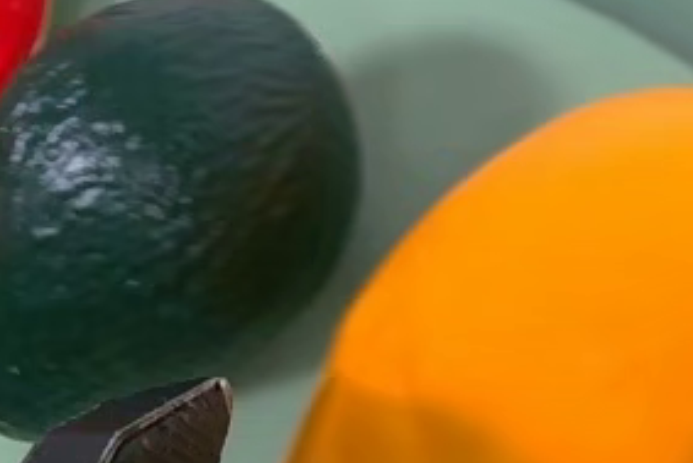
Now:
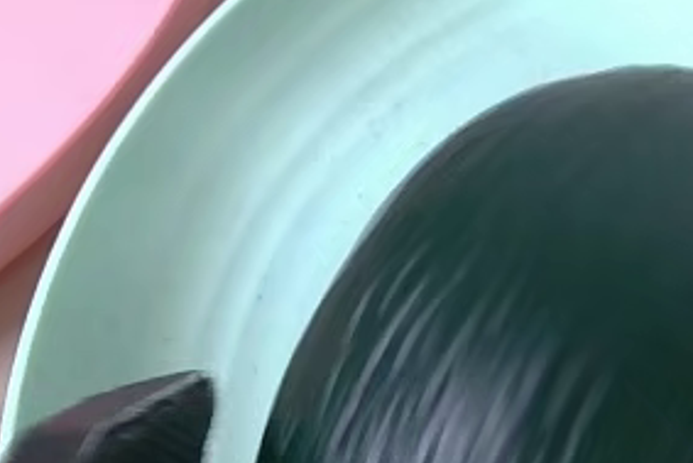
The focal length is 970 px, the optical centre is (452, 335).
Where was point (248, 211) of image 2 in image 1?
out of view
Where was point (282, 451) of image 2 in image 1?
on the gripper
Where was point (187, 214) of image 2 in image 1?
out of view
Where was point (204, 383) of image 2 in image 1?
on the gripper
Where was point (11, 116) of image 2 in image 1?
out of view
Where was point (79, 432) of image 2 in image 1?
on the gripper
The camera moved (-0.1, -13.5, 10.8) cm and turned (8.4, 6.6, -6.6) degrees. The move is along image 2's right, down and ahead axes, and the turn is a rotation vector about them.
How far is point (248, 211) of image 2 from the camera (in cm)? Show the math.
Same point in image 1: out of view, so can't triangulate
Depth: about 15.0 cm
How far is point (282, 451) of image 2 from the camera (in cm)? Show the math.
Same point in image 1: it moves with the camera, so can't triangulate
Depth: about 8.7 cm
